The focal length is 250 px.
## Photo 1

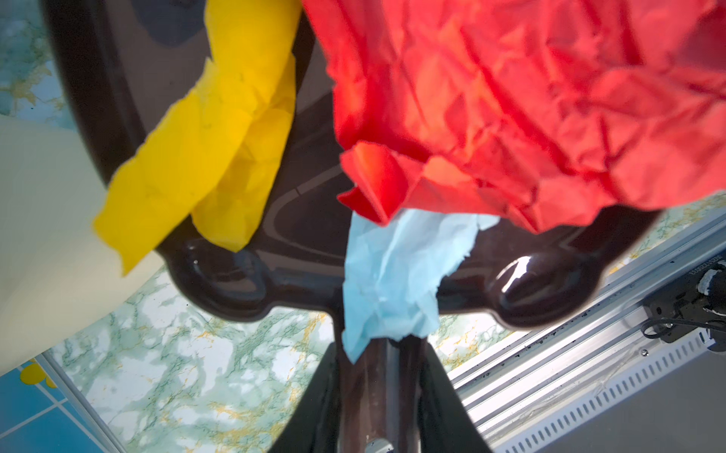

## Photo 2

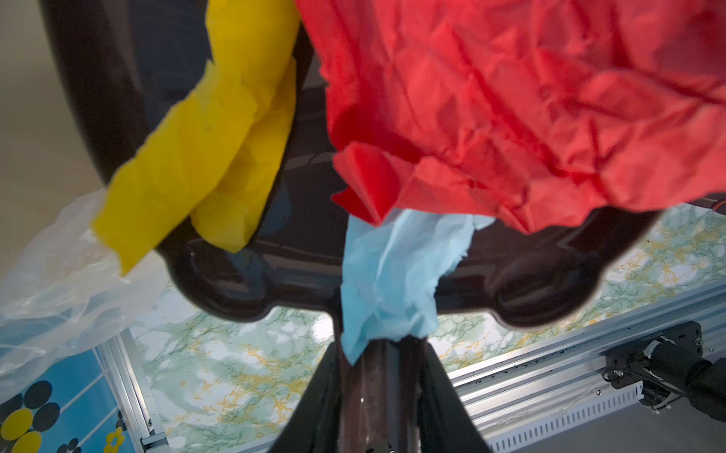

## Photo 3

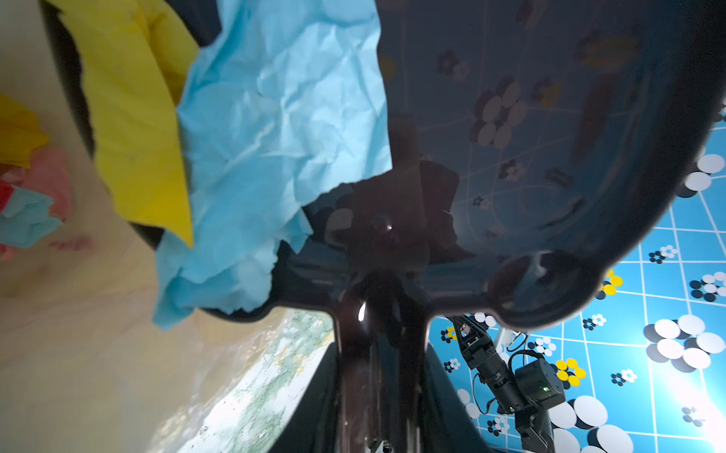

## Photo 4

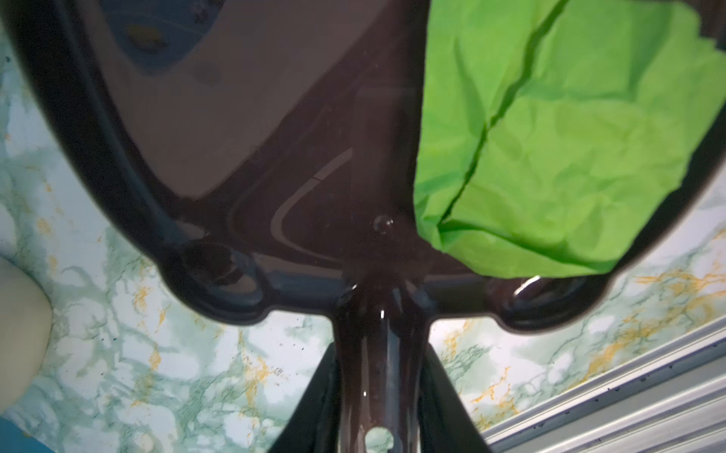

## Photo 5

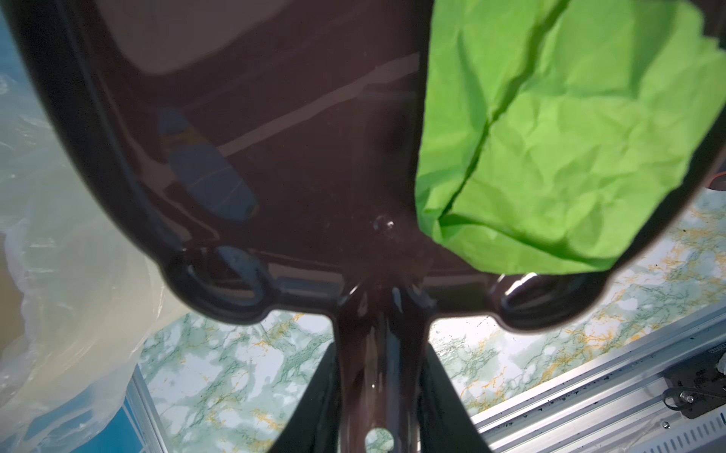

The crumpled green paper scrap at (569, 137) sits 5.5 cm from the camera.
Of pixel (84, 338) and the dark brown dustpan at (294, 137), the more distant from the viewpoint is pixel (84, 338).
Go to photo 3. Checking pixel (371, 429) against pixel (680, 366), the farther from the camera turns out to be pixel (680, 366).
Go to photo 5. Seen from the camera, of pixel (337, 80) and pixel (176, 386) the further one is pixel (176, 386).
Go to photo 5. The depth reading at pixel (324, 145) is 6.6 cm.
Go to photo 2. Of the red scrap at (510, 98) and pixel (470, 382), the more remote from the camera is pixel (470, 382).
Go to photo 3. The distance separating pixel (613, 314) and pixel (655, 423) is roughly 25.0 cm.
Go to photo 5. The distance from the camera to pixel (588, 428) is 39.4 cm.
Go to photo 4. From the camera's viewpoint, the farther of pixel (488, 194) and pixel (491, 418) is pixel (491, 418).
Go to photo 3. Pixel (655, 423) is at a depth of 65.4 cm.
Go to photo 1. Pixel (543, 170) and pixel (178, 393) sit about 49.7 cm from each other.
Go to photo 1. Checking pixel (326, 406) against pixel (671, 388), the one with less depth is pixel (326, 406).
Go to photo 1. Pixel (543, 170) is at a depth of 6.3 cm.
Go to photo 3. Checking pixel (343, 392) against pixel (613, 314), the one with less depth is pixel (343, 392).
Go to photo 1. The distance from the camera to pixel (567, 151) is 6.1 cm.
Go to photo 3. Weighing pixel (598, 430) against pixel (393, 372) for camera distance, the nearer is pixel (393, 372).
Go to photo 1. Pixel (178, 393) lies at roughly 35.4 cm from the camera.
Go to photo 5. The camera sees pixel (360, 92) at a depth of 6.3 cm.
